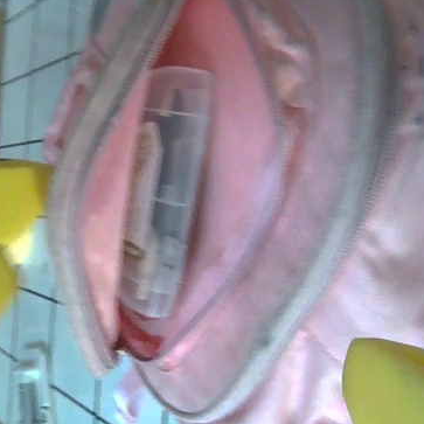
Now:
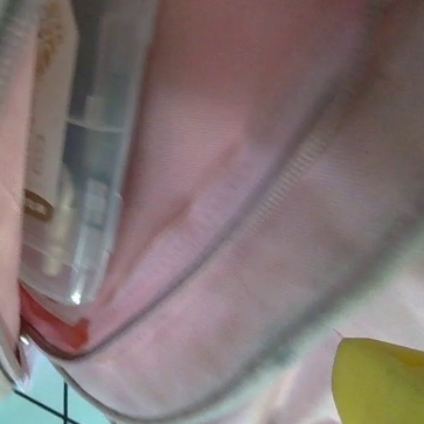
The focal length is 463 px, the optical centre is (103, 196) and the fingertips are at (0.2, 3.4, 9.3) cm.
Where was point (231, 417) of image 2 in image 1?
[254, 406]
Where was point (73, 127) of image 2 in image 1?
[157, 204]
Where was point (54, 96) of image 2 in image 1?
[146, 184]
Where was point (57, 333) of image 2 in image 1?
[143, 346]
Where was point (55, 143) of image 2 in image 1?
[146, 212]
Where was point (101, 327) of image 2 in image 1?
[169, 336]
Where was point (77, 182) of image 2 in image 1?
[160, 238]
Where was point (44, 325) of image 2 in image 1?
[135, 341]
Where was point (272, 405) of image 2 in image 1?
[288, 403]
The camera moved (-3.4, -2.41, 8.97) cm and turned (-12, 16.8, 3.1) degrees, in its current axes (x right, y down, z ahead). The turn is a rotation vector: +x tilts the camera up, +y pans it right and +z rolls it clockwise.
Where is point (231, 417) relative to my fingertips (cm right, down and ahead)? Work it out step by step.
Match in image 1: (254, 406)
Lens distortion: small
With the camera's turn undone = (254, 406) rotated by (12, -16.8, -3.1) degrees = (115, 286)
Parallax in y = 286 - 417 = -131 px
Pixels from centre = 286 - 196 = 90 px
Depth = (focal length * move down - pixels from centre * move ahead) / parallax = (463 * (-2.41) - 90 * 8.97) / (-131) = (-1115.83 - 807.3) / (-131) = -1923.13 / (-131) = 14.7 cm
Right of the camera = (x - centre x) * depth / focal length = (231 - 103) * 14.7 / 463 = 4.1 cm
Down from the camera = (y - centre y) * depth / focal length = (417 - 196) * 14.7 / 463 = 7.0 cm
Offset = (right, down, depth) - fingertips = (4.1, 7.0, 14.7) - (0.2, 3.4, 9.3) = (3.9, 3.6, 5.4) cm
Between the fingers? no
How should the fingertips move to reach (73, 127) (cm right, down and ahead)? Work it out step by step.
Match in image 1: (157, 204)
Lens distortion: small
With the camera's turn undone = (157, 204) rotated by (12, -16.8, -3.1) degrees = (17, 106)
Parallax in x = 17 - 73 = -56 px
Pixels from centre = 17 - 103 = -86 px
Depth = (focal length * move right - pixels from centre * move ahead) / parallax = (463 * (-3.4) - (-86) * 8.97) / (-56) = (-1574.2 - (-771.42)) / (-56) = -802.78 / (-56) = 14.3 cm
Right of the camera = (x - centre x) * depth / focal length = (73 - 103) * 14.3 / 463 = -0.9 cm
Down from the camera = (y - centre y) * depth / focal length = (127 - 196) * 14.3 / 463 = -2.1 cm
Offset = (right, down, depth) - fingertips = (-0.9, -2.1, 14.3) - (0.2, 3.4, 9.3) = (-1.1, -5.5, 5.0) cm
Between the fingers? no
